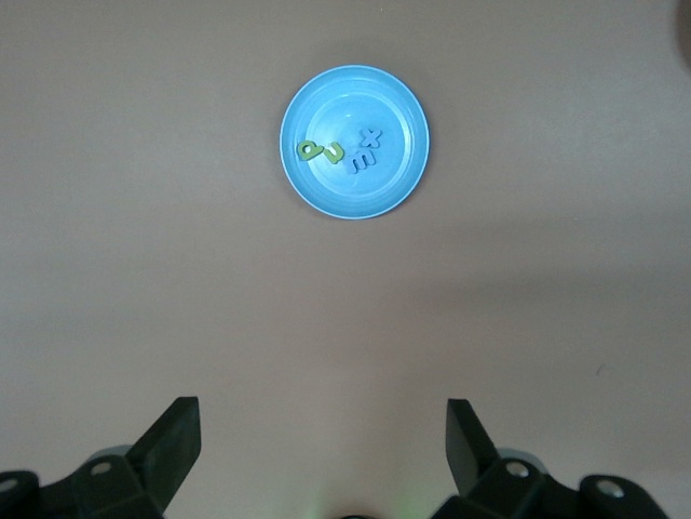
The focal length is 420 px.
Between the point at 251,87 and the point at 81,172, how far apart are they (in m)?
0.28

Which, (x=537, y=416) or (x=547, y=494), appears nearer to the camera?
(x=547, y=494)

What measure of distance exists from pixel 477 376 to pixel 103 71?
0.70 meters

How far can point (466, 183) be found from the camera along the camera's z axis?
58.3 centimetres

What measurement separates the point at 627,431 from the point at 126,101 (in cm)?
89.3

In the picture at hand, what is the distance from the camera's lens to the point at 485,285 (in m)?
0.61

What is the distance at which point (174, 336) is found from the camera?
0.65 metres

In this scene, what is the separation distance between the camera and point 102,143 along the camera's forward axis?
0.60 m

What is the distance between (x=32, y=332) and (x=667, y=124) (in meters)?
0.98

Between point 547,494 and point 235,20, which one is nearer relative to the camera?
point 547,494

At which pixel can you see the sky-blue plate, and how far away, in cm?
(406, 114), 55.7 cm

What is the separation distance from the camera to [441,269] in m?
0.61

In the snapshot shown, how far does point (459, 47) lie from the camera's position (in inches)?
21.68

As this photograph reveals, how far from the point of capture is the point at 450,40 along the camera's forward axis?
54.9 cm

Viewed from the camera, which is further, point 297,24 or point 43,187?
point 43,187

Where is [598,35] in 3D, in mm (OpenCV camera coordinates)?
(324, -297, 539)

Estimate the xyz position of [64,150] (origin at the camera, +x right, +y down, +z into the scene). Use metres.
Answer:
(-0.415, -0.165, 0.605)

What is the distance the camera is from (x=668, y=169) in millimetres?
565
